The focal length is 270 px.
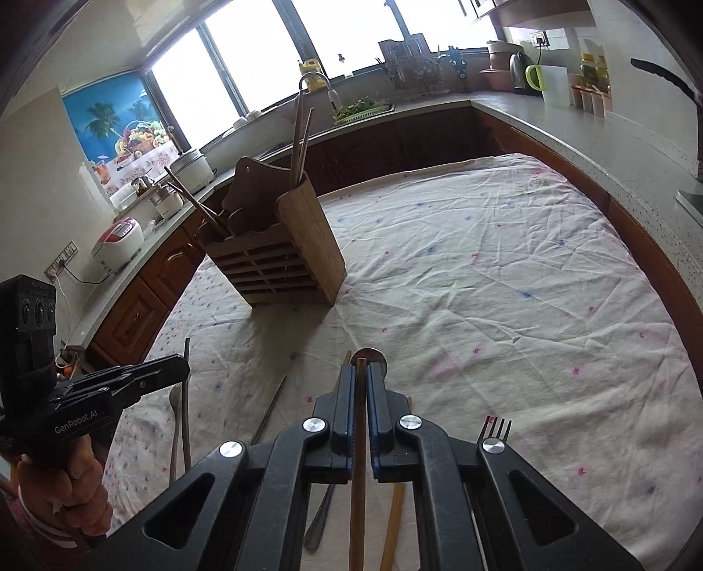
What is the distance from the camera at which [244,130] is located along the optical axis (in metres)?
1.55

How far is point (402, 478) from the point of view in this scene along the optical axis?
0.215ft

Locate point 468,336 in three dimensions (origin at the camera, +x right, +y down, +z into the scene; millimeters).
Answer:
(99, 31, 225)

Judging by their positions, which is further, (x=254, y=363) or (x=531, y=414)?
(x=254, y=363)

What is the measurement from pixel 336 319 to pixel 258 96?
6.924 ft

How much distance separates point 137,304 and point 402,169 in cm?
134.2

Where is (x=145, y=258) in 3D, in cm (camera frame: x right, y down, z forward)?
(-93.2, -19.0, 91.0)

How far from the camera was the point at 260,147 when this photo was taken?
5.390 feet

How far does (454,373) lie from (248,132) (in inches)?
81.00

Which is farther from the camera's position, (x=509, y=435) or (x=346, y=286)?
(x=346, y=286)

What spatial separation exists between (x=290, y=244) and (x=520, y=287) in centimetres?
23.5

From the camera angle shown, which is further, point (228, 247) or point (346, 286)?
point (346, 286)

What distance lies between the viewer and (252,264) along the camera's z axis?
298 millimetres

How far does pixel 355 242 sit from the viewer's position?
391 millimetres

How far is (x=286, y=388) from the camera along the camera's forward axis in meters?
0.25

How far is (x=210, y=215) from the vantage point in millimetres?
303

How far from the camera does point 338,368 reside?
25.2cm
